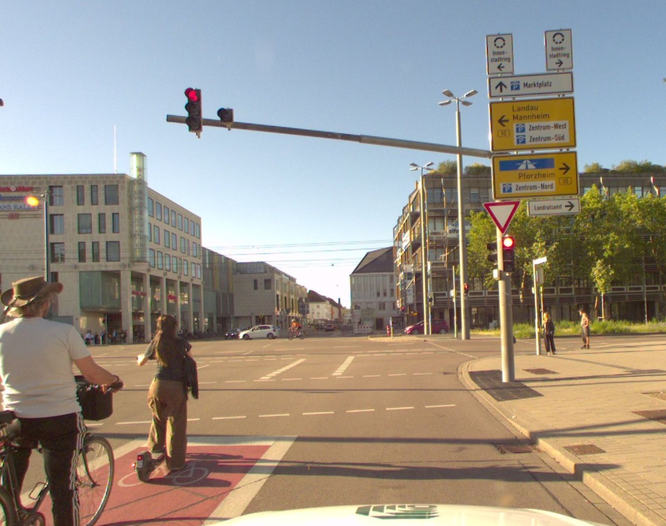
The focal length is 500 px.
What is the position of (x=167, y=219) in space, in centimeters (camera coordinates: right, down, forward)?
(-2421, -608, 7890)

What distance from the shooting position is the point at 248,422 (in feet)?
24.3

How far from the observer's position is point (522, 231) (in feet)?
217

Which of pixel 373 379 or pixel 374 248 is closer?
pixel 373 379

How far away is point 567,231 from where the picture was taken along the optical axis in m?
56.4

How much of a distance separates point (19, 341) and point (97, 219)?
226 feet

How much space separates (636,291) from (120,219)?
68.9m

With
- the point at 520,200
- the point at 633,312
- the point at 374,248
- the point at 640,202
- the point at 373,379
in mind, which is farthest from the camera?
the point at 633,312

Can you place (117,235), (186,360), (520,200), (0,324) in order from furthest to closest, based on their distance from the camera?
(117,235) → (520,200) → (186,360) → (0,324)

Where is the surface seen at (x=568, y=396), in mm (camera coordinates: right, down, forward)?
(4222, 2330, 8241)

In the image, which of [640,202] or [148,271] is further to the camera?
[148,271]

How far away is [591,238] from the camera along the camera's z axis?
59216 millimetres

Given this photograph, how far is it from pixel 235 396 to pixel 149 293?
6484 centimetres

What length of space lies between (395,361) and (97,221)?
58.7 m

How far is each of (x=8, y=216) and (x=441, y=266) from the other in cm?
5384

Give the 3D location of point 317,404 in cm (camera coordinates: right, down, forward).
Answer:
(-24, 249, 868)

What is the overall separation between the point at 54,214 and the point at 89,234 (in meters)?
4.84

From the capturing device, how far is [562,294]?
64.7 meters

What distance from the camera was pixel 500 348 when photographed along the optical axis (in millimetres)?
21597

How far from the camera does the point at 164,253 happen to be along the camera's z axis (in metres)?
76.8

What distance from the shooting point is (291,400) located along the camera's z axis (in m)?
9.21

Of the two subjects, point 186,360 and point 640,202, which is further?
point 640,202

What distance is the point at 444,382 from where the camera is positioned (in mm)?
11037
